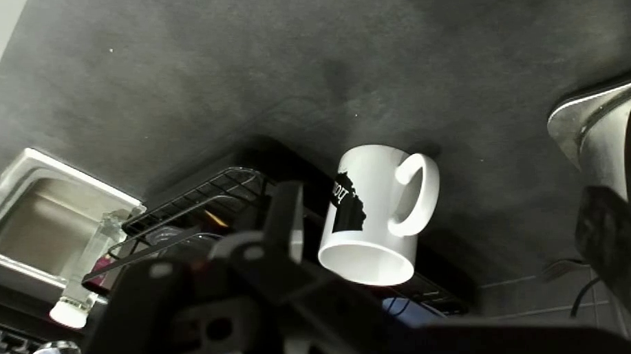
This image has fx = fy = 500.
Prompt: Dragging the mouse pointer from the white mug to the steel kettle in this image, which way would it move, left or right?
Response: Right.

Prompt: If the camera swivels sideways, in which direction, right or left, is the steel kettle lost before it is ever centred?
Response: Left.

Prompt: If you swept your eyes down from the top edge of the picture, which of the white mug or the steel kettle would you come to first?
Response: The steel kettle.

